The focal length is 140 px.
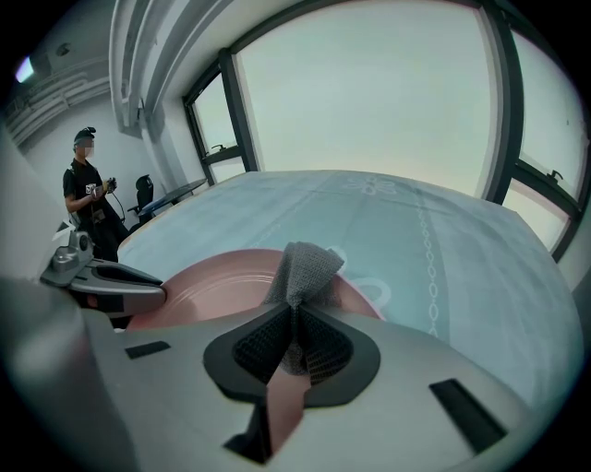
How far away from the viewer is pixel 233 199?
0.42 metres

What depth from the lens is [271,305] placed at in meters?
0.10

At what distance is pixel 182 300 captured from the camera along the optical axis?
0.13 m

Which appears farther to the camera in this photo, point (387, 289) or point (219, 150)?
point (219, 150)

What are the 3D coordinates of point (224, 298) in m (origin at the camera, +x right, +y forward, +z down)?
(-0.080, 0.140, 0.073)

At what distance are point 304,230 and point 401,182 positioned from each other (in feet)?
1.26

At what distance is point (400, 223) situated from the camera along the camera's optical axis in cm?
20.7

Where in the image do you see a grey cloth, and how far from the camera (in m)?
(300, 268), 0.104 m

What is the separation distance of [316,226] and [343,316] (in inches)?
6.76

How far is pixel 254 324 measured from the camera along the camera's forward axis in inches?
2.75

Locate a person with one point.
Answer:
(87, 194)

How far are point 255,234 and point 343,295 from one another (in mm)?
177

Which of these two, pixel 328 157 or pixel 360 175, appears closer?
pixel 360 175

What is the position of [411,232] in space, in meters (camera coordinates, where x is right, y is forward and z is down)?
(0.186, 0.185, -0.002)

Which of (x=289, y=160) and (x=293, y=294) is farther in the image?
(x=289, y=160)

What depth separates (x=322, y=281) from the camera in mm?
105

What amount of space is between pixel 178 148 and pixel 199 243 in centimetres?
191.9

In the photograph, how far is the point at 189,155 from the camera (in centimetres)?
138.8

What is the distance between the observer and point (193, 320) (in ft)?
0.40
